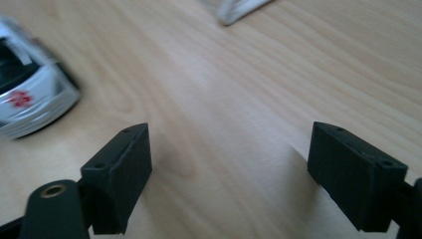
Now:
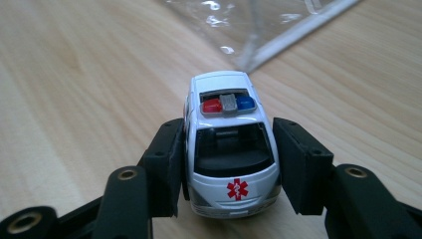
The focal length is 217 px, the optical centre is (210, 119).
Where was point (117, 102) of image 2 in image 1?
[96, 48]
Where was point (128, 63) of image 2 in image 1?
[109, 12]
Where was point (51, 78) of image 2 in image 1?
[28, 24]
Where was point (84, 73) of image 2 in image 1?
[63, 20]
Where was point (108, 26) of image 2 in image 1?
out of view
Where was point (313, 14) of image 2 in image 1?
out of view
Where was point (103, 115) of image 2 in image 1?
[80, 59]
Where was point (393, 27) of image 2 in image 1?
out of view
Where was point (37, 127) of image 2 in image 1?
hidden
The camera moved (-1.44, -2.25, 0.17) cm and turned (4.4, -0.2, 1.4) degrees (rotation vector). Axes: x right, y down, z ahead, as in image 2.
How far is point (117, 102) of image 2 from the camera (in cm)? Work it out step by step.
Match in image 1: (96, 48)
Lens distortion: small
Corrected for the turn = (96, 48) rotated by (-4.4, 0.2, -1.4) degrees = (98, 69)
Parallax in y = 69 - 102 = -33 px
Pixels from centre = 69 - 119 = -50 px
Depth = (focal length × move down - pixels from centre × move ahead) / parallax = (217 × (-2.25) - (-50) × 0.17) / (-33) = (-488.25 - (-8.5)) / (-33) = -479.75 / (-33) = 14.5 cm
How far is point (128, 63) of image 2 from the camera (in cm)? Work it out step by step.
Match in image 1: (109, 12)
Lens distortion: small
Corrected for the turn = (109, 12) rotated by (-4.4, 0.2, -1.4) degrees = (111, 35)
Parallax in y = 35 - 63 = -28 px
Pixels from centre = 35 - 119 = -84 px
Depth = (focal length × move down - pixels from centre × move ahead) / parallax = (217 × (-2.25) - (-84) × 0.17) / (-28) = (-488.25 - (-14.28)) / (-28) = -473.97 / (-28) = 16.9 cm
